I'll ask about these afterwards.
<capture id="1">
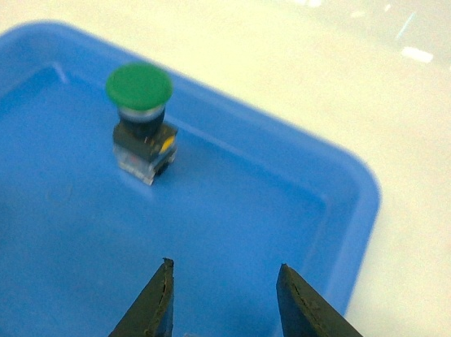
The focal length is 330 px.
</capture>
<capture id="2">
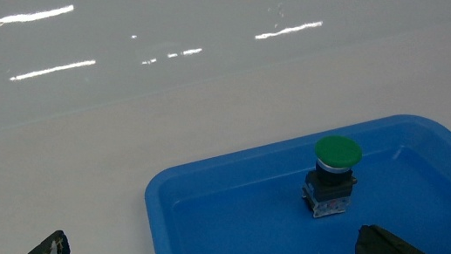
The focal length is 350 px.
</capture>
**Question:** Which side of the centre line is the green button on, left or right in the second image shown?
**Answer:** right

